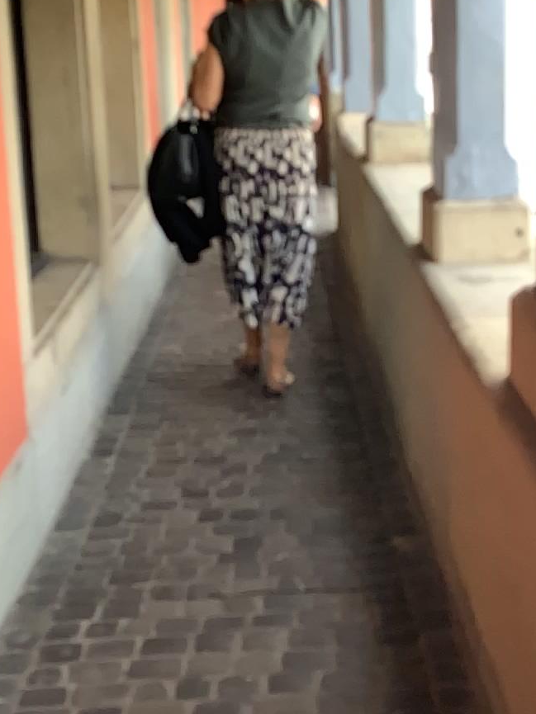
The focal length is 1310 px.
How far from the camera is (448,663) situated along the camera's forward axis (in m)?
2.87

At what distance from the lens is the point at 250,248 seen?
184 inches

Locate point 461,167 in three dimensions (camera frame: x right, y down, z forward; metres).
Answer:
(0.56, -0.55, 3.76)

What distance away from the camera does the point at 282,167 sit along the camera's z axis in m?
4.63

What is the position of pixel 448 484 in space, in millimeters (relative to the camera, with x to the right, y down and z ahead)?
(419, 294, 3042)

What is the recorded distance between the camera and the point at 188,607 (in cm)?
319

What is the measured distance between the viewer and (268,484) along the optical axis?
13.1 ft

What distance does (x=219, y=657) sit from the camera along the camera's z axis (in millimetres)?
2952

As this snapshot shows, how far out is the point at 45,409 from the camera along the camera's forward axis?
3.70 meters

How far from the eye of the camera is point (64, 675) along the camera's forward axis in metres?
2.89

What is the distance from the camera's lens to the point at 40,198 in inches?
178
